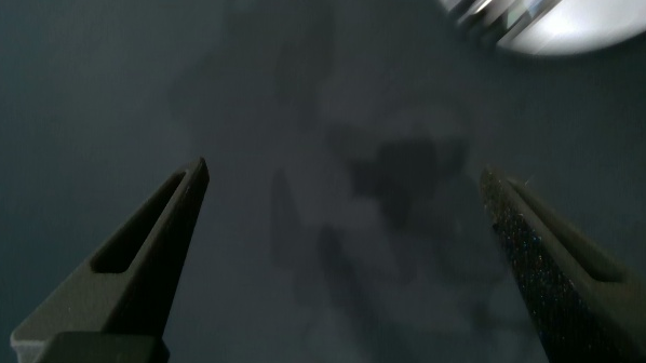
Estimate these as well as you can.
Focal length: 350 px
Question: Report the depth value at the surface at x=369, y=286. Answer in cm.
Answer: 20.9

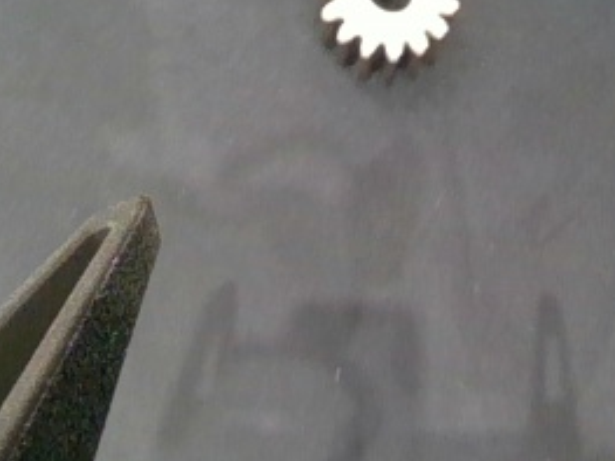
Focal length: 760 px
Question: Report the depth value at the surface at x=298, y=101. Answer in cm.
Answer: 25.4

